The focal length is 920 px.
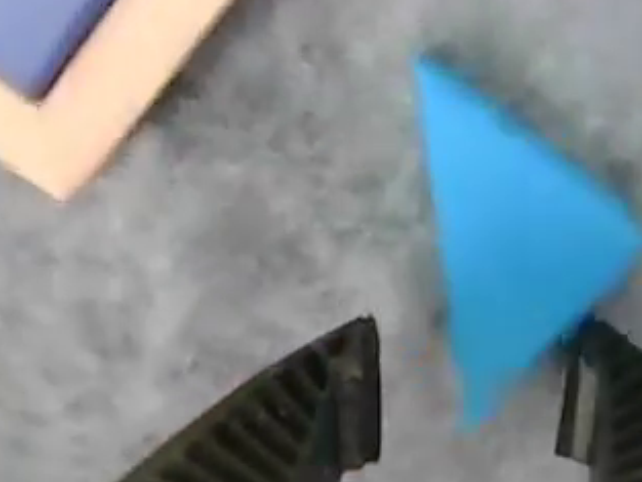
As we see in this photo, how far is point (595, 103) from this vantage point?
107 millimetres

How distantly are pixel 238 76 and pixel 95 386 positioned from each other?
54 mm

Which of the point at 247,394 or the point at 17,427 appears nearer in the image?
the point at 247,394

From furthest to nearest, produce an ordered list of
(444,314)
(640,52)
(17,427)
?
1. (17,427)
2. (444,314)
3. (640,52)

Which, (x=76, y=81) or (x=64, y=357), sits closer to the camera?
(x=76, y=81)

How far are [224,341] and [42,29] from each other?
0.049 metres

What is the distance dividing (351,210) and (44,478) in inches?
2.75

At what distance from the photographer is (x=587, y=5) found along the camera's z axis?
10.2 cm

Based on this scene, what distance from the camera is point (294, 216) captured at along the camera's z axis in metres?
0.122

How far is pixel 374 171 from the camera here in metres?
0.117

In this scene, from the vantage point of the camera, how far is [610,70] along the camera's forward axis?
10.5cm

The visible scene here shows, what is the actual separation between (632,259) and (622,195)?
0.034ft

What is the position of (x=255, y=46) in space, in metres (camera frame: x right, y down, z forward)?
(-0.008, -0.023, 0.112)

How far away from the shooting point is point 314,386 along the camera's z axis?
0.110m

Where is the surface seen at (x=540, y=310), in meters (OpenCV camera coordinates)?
(0.026, 0.009, 0.110)

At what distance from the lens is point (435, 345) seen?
127 millimetres

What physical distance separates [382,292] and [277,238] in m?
0.016

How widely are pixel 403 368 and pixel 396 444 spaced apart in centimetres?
1.4

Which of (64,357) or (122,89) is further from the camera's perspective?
(64,357)

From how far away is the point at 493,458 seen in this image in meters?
0.135

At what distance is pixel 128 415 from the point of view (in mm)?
144

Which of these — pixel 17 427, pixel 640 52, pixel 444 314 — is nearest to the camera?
pixel 640 52

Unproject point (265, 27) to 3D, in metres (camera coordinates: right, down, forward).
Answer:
(-0.007, -0.025, 0.111)
